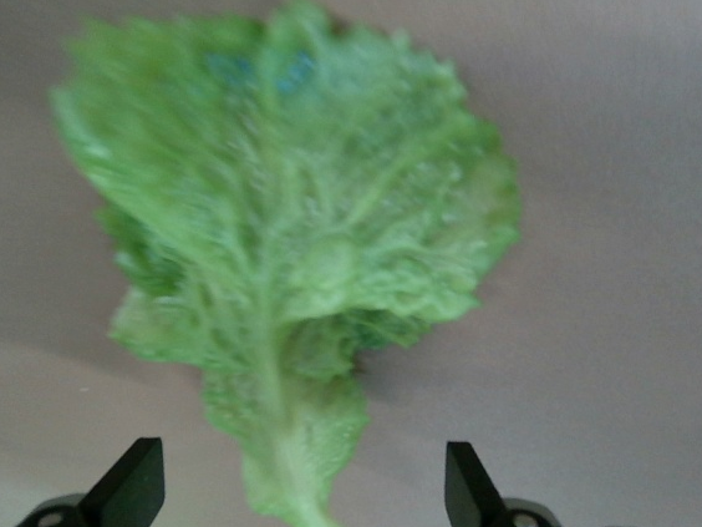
Tell me the distance from the camera to the spot at pixel column 418, row 456. I need it in cm.
Answer:
About 20.0 cm.
How far does the spot at pixel column 492, row 145 lie from the point of view of this shot (cm)?
Answer:
About 12.2 cm.
Could you estimate how far the spot at pixel column 340, row 302 is from the camera (cm)?
Answer:
Close to 12.7 cm.
Which is at a greater distance from the camera, the spot at pixel column 142, row 422 or the spot at pixel column 42, row 492?
Answer:
The spot at pixel column 42, row 492 is further.
Is the camera closer to the spot at pixel column 413, row 238 than to the spot at pixel column 192, row 490? Write 1 for yes and 0 for no.
Answer:
1
